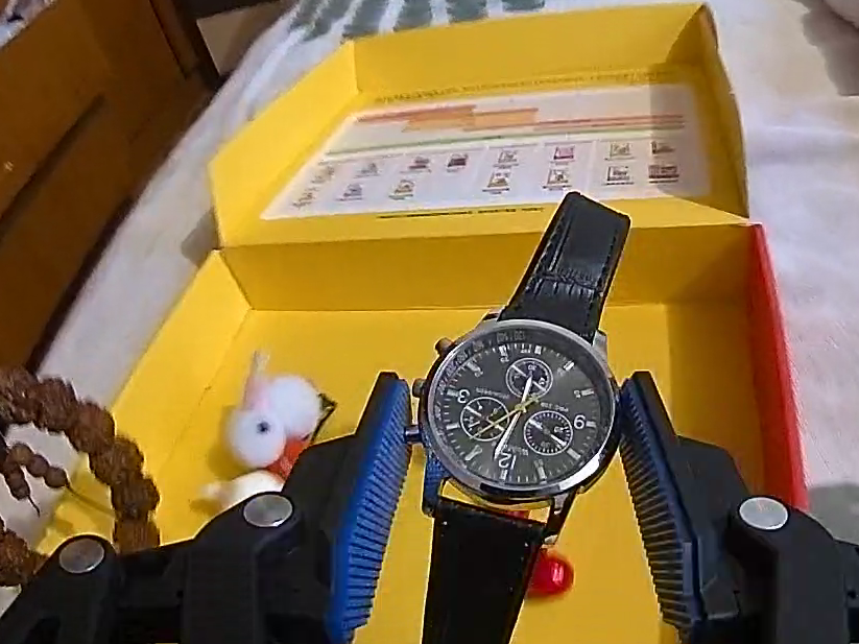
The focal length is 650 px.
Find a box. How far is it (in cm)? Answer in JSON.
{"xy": [341, 296], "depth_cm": 38.7}
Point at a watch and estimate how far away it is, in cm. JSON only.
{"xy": [515, 400], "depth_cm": 11.6}
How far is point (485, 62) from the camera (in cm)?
54.9
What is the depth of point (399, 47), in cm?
56.4
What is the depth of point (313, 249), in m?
0.37
